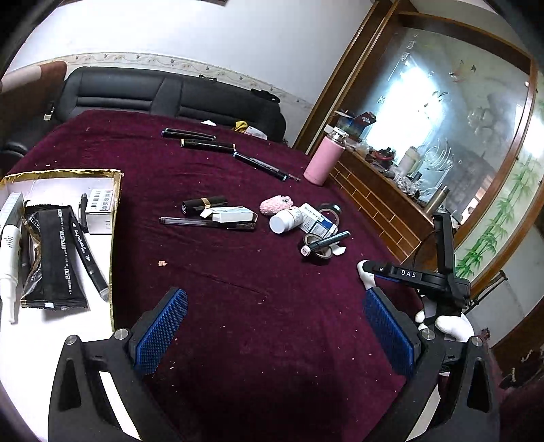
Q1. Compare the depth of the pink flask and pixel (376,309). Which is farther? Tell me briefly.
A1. The pink flask is further away.

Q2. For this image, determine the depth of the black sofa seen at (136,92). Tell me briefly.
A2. I'd say 34.6 inches.

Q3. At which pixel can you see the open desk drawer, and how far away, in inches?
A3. I can't find the open desk drawer in this picture.

